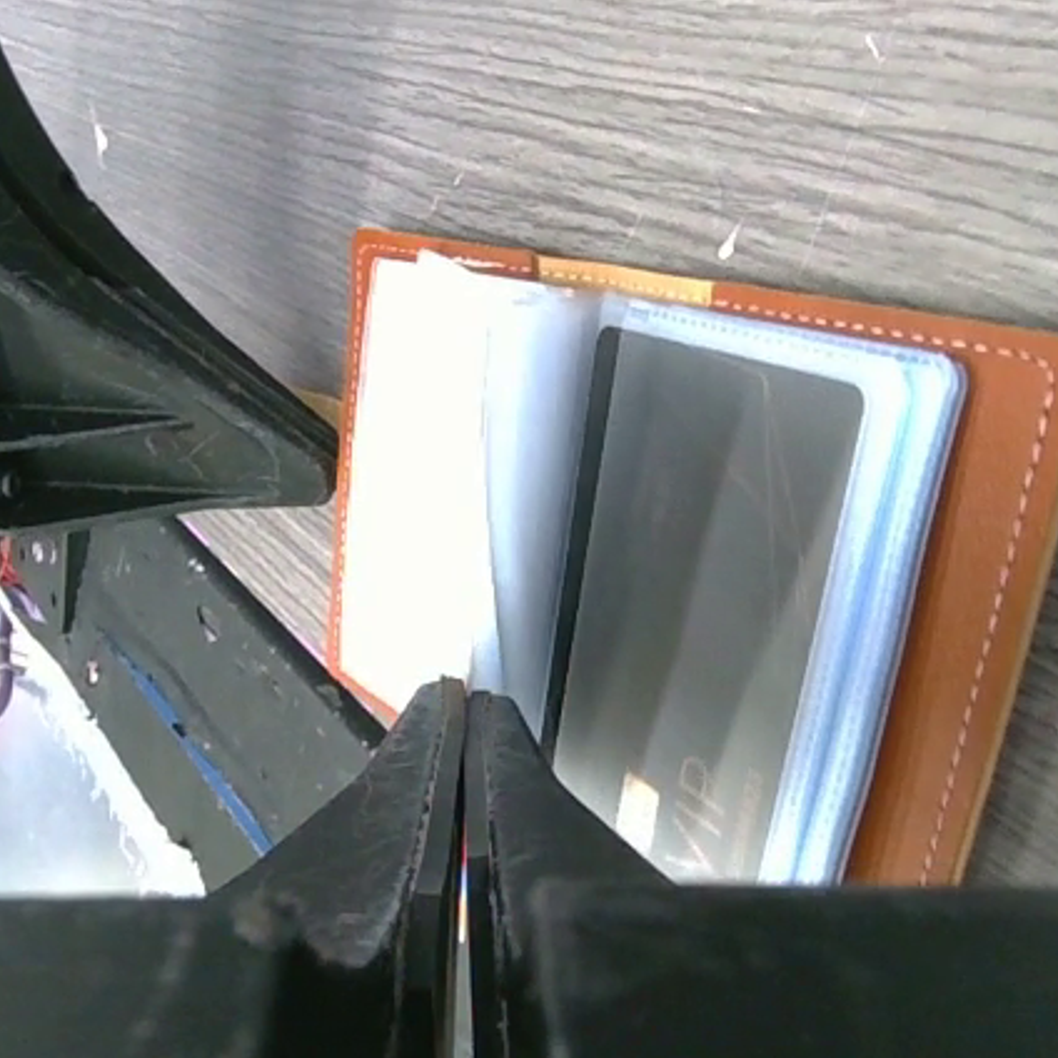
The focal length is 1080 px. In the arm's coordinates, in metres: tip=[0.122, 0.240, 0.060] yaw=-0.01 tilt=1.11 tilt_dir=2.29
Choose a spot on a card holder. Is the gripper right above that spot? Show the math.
Card holder: at (1031, 375)
Going straight down, the gripper lands at: (649, 676)
Gap right in the image ≈ 0.055 m
Gap up in the image ≈ 0.046 m
Image right, in the arm's axes = (cos(yaw), sin(yaw)) = (cos(-0.01), sin(-0.01)) = (1.000, -0.010)
Image up, in the arm's axes = (-sin(yaw), cos(yaw)) = (0.010, 1.000)
Move = gap right * image right + gap up * image up = 0.055 * (1.000, -0.010) + 0.046 * (0.010, 1.000) = (0.055, 0.045) m
Target = tip + move = (0.122, 0.240) + (0.055, 0.045) = (0.177, 0.285) m
Length of the move = sqrt(0.055^2 + 0.045^2) = 0.071 m
Lined up (within 0.02 m)? 0.071 >= 0.02, so no
